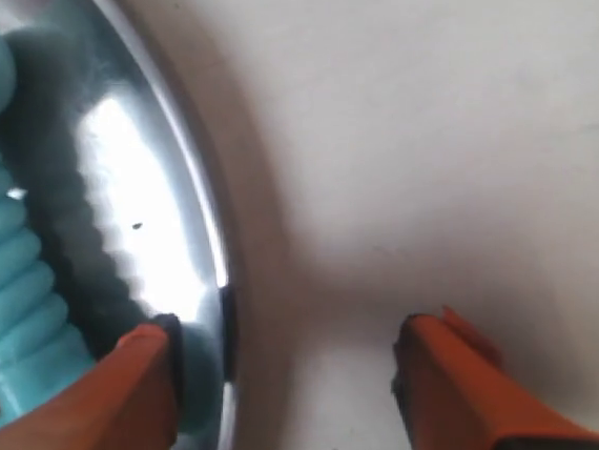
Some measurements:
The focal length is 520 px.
The 3D distance between the bone seen at (15,256) and the spot at pixel (286,284) comes to 74 mm.
The 3D distance between the spot at pixel (408,423) and the spot at pixel (75,3) comes to 134 mm.
The 3D distance between the spot at pixel (228,392) and the spot at pixel (401,273) comes to 58 mm.
The 3D distance between the spot at pixel (17,311) and the spot at pixel (233,201) comes to 63 mm.
